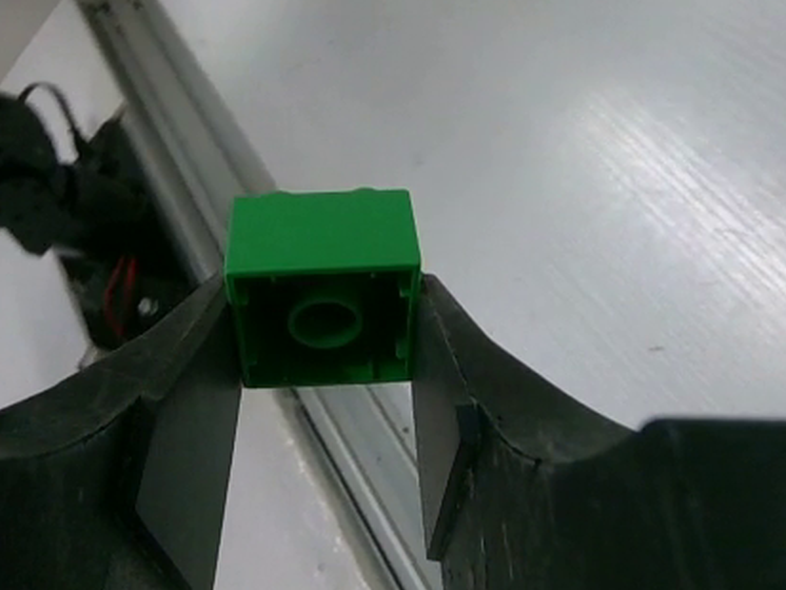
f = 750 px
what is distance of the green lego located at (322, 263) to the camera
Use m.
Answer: 0.119 metres.
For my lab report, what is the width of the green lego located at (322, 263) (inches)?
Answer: 1.3 inches.
